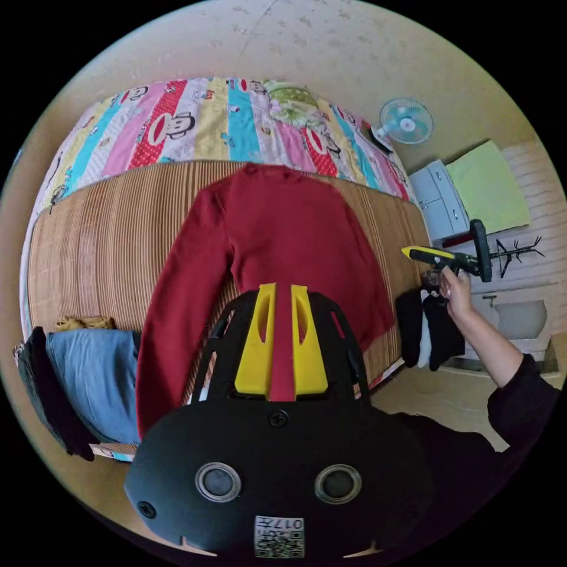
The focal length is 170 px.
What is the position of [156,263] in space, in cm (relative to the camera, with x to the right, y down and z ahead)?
(-31.5, -6.2, 32.5)

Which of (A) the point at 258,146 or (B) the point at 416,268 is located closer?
(A) the point at 258,146

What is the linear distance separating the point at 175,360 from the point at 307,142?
942 millimetres

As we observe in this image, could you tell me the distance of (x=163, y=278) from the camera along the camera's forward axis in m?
0.31

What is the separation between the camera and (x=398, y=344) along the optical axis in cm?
64.9

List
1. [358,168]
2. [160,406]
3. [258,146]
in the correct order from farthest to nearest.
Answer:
[358,168], [258,146], [160,406]

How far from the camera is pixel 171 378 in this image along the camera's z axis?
0.30m

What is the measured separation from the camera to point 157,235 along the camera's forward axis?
0.33 metres

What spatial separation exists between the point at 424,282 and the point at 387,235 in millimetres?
390

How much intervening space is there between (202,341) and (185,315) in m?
0.07

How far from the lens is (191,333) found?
12.83 inches

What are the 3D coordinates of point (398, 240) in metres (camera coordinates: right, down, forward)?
(0.581, -0.251, 0.725)

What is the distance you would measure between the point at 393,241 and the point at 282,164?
2.024 ft

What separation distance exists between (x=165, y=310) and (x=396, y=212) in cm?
110.1

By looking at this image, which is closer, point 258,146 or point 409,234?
point 258,146

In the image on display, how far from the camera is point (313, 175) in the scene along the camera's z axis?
561 mm

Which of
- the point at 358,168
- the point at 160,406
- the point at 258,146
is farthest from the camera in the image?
the point at 358,168

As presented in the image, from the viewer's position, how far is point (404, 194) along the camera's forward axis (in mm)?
849

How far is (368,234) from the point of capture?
629 millimetres

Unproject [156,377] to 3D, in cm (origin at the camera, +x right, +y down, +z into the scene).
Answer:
(-30.4, 20.5, 28.2)

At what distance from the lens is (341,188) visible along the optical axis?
60.8cm

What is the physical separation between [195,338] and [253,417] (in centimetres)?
34.8
